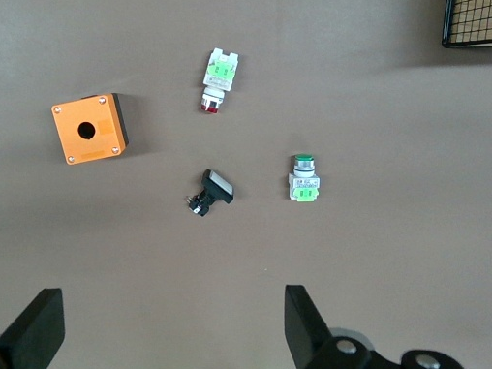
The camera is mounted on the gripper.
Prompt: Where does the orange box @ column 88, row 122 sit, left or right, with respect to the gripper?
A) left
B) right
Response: A

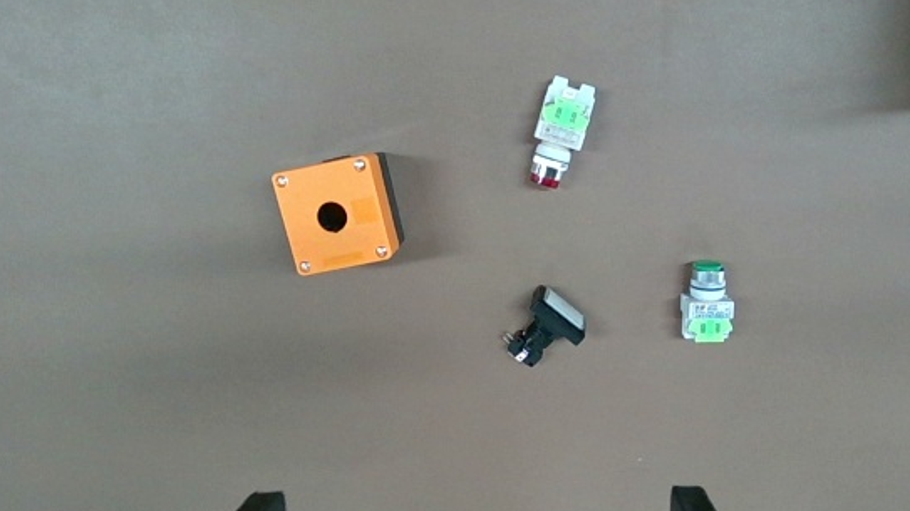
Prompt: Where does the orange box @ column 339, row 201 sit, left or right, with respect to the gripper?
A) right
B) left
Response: B

